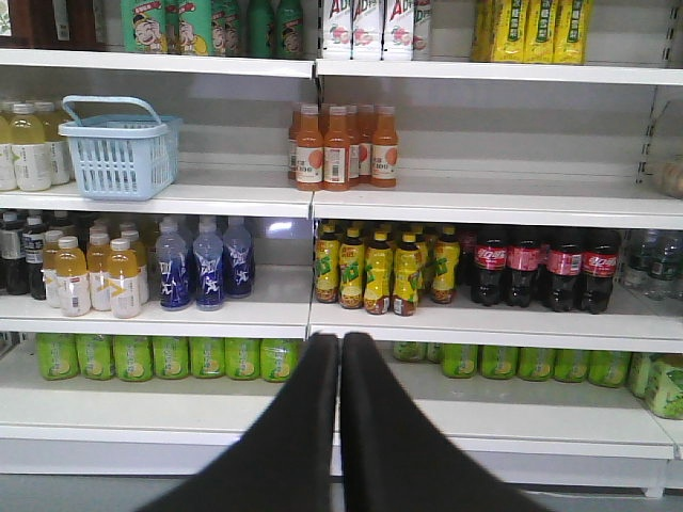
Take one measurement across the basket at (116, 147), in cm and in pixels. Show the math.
Actual span ~ 24.8 cm
Opposite edges: (70, 146), (178, 150)
Span in the image = sqrt((178 - 70)**2 + (150 - 146)**2) = 108 px
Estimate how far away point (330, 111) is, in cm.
123.3
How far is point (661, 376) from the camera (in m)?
1.148
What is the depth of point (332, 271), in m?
1.147
